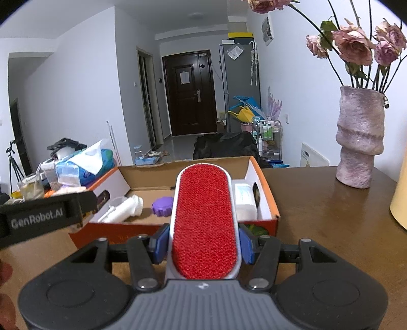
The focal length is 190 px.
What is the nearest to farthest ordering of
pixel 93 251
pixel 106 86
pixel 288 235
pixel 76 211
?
pixel 93 251 → pixel 76 211 → pixel 288 235 → pixel 106 86

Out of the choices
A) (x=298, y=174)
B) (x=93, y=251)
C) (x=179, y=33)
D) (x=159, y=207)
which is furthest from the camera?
(x=179, y=33)

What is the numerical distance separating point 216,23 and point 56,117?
12.576 feet

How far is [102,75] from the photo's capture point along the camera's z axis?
2136 millimetres

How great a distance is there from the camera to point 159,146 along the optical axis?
389.8 cm

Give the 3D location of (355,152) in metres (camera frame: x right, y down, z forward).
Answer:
(0.355, -0.073, 0.337)

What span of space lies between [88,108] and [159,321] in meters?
3.133

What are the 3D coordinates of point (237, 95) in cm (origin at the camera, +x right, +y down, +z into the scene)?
(50.9, -133.4, 263.8)

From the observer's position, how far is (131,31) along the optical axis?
90.70 inches

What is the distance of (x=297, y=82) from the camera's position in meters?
1.203

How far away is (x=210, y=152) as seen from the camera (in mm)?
1465

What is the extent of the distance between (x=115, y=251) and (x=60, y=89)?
3567 millimetres

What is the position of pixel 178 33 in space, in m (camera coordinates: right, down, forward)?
(-0.590, -3.496, 3.373)

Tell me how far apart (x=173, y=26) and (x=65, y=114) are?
117.09 inches

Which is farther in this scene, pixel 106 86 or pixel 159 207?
pixel 106 86

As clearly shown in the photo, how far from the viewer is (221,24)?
3217mm

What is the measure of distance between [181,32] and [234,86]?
94.57 inches

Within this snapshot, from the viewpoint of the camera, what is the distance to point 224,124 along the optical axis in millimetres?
3866

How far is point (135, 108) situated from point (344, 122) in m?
3.072

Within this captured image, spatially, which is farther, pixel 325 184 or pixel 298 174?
pixel 298 174

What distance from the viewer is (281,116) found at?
5.678ft

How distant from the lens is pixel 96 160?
40.1 cm

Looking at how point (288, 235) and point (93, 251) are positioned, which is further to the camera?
point (288, 235)
